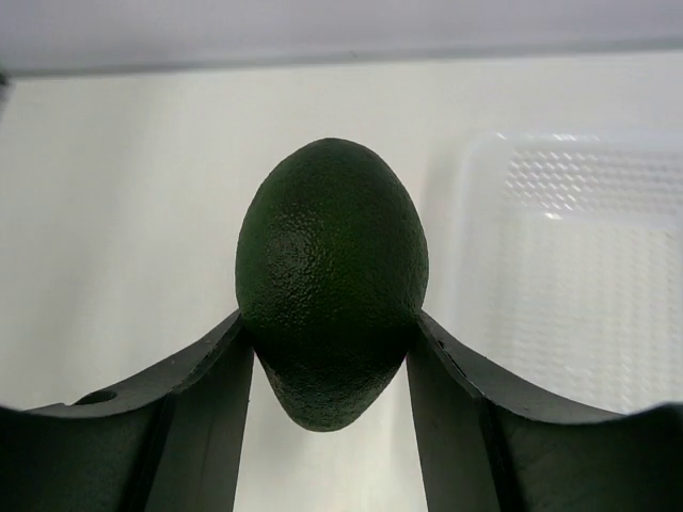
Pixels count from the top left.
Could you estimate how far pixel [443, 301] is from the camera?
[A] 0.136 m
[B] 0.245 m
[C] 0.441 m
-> C
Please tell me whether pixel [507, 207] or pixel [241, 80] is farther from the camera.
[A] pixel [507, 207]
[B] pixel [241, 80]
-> B
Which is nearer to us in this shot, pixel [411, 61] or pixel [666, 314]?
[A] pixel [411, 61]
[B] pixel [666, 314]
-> B
